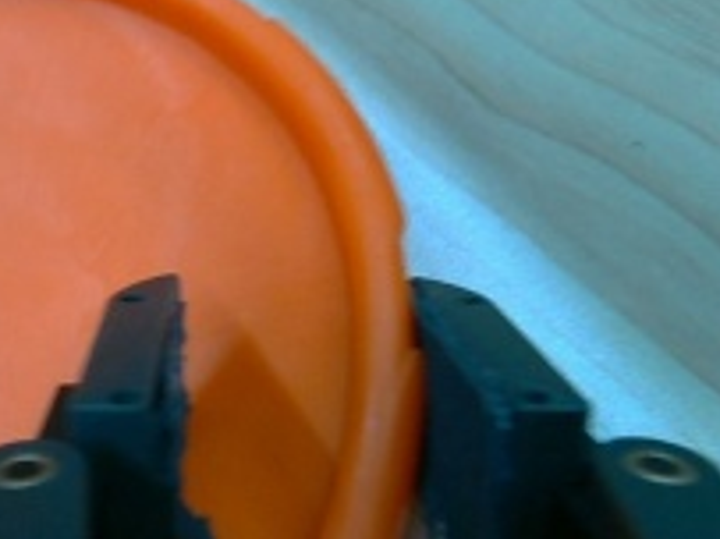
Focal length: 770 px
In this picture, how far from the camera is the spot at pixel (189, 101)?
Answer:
11.8 cm
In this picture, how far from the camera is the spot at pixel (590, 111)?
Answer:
13.6 cm
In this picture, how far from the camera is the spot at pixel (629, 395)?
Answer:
11.7 cm
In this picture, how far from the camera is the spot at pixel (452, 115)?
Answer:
13.6 cm
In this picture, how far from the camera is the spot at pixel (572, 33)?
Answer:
14.3 cm
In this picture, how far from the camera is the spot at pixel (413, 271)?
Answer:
12.5 cm
